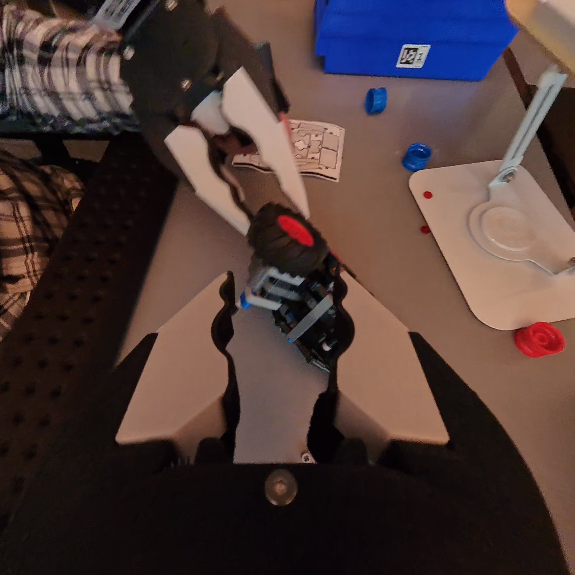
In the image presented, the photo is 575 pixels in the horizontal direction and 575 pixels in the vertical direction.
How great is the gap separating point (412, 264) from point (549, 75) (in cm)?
18.7

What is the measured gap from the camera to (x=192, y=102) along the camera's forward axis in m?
0.194

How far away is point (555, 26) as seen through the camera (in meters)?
0.210

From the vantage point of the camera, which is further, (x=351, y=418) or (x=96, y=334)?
(x=96, y=334)

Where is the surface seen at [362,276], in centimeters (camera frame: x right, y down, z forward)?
(8.2, -1.1, 30.2)

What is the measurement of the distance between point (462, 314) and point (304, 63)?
18.95 inches

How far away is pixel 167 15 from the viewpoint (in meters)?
0.175

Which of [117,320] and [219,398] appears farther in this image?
[117,320]

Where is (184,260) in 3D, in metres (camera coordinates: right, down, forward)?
(-0.115, -0.028, 0.303)

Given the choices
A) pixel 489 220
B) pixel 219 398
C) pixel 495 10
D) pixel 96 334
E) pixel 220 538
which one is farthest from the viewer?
pixel 495 10

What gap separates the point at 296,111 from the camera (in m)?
0.427

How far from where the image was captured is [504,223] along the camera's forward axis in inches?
12.82

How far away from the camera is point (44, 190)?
385mm

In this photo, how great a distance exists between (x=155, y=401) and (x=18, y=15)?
476 millimetres

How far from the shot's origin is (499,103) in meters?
0.449

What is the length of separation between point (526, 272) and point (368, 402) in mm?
344

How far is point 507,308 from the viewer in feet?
0.939

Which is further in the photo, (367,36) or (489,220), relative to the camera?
(367,36)

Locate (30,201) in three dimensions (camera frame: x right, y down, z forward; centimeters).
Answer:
(-32.8, -10.8, 34.8)

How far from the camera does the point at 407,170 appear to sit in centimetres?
37.7

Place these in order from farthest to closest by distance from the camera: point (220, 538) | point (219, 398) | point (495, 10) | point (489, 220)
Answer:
point (495, 10) > point (489, 220) > point (219, 398) > point (220, 538)

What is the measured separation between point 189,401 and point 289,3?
78.5 cm

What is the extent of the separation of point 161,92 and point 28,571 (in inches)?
9.07
